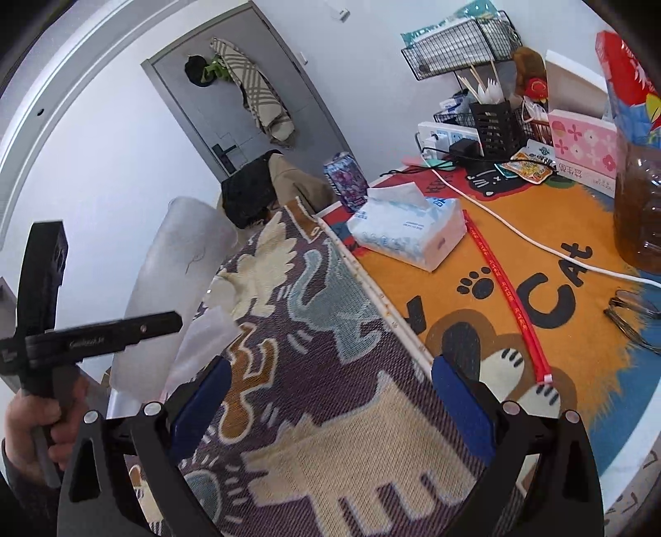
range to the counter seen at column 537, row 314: 173 mm
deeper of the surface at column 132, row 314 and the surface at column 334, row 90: The surface at column 334, row 90
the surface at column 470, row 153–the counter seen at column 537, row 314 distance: 379 mm
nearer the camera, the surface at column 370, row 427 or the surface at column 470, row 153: The surface at column 370, row 427
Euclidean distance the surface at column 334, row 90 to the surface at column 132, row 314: 1553 mm
